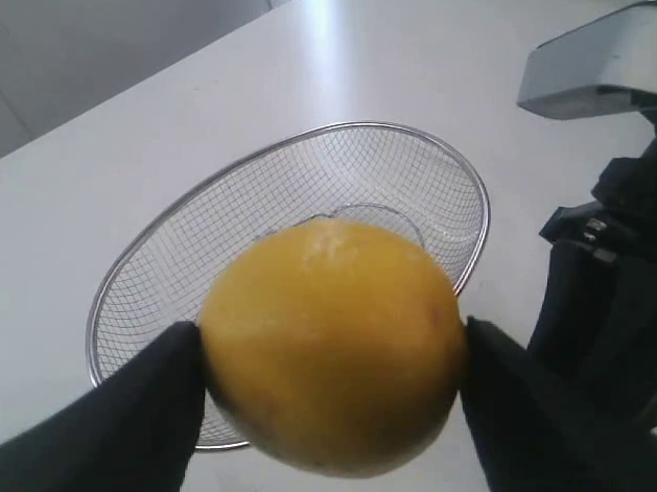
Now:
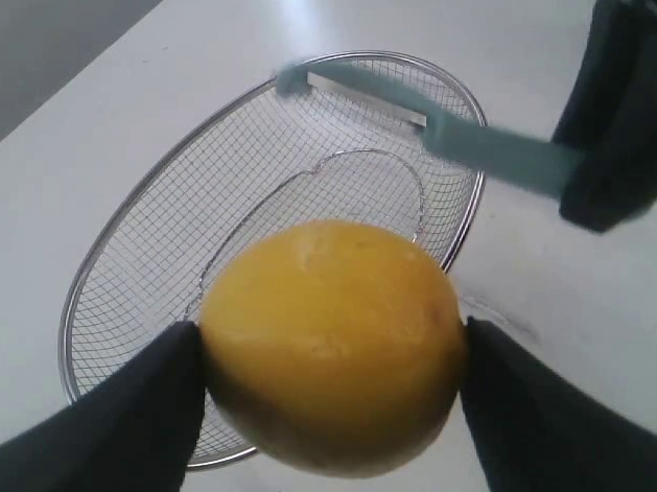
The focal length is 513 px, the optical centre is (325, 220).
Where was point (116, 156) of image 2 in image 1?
[154, 167]
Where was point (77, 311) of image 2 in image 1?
[108, 297]
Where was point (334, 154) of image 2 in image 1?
[352, 204]
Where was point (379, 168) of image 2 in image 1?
[390, 224]
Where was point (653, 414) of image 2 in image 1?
hidden
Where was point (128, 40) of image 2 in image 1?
[182, 67]
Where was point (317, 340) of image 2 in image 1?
moved
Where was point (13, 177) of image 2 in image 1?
[55, 167]
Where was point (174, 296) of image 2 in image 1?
[189, 301]
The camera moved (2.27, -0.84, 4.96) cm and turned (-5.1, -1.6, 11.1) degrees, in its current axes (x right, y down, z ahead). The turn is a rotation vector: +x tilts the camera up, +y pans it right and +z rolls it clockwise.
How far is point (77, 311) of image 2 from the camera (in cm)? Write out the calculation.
In image 1: (108, 297)
Lens distortion: small
With the camera's turn undone = (108, 297) rotated by (5.1, 1.6, -11.1) degrees = (141, 288)
Disparity in x = 141 - 77 = 64 px
Pixels from centre = 141 - 325 = -184 px
Depth = (focal length * move right - pixels from centre * move ahead) / disparity = (513 * 2.27 - (-184) * 4.96) / 64 = (1164.51 - (-912.64)) / 64 = 2077.15 / 64 = 32.5 cm
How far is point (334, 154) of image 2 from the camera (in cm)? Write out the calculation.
In image 1: (352, 204)
Lens distortion: small
With the camera's turn undone = (352, 204) rotated by (5.1, 1.6, -11.1) degrees = (358, 152)
Disparity in x = 358 - 334 = 24 px
Pixels from centre = 358 - 325 = 33 px
Depth = (focal length * move right - pixels from centre * move ahead) / disparity = (513 * 2.27 - 33 * 4.96) / 24 = (1164.51 - 163.68) / 24 = 1000.83 / 24 = 41.7 cm
